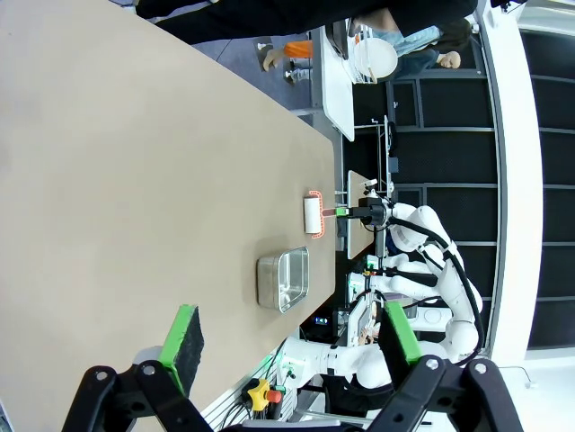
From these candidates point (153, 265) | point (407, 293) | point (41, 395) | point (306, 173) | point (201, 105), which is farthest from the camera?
point (407, 293)

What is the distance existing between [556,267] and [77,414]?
508.5 centimetres

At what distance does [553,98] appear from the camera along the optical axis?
3.304 metres

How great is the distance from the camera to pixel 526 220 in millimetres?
3498

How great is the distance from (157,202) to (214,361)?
289mm

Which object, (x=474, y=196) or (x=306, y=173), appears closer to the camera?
(x=306, y=173)

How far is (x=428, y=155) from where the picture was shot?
14.275 feet

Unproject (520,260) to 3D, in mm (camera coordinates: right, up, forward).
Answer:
(3102, -525, 3534)

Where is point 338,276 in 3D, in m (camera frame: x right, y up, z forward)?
(0.334, -0.364, 2.091)

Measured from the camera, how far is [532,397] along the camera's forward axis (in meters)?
2.718

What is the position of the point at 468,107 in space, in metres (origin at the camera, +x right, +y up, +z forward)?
(2.633, 1.642, 4.032)

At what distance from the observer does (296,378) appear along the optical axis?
1110 millimetres

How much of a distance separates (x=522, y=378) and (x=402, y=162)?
11.556ft

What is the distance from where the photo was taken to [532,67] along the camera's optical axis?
3401mm

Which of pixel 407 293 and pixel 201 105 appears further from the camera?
pixel 407 293

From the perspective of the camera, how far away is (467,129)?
159.50 inches

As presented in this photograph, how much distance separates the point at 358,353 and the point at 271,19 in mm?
1159

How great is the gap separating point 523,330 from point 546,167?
2262 mm

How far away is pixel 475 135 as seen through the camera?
13.161 ft

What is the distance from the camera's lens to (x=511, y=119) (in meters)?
3.526

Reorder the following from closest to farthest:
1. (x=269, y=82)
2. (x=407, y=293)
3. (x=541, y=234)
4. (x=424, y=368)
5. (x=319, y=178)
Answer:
(x=424, y=368), (x=319, y=178), (x=407, y=293), (x=269, y=82), (x=541, y=234)

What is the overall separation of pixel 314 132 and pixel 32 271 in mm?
888
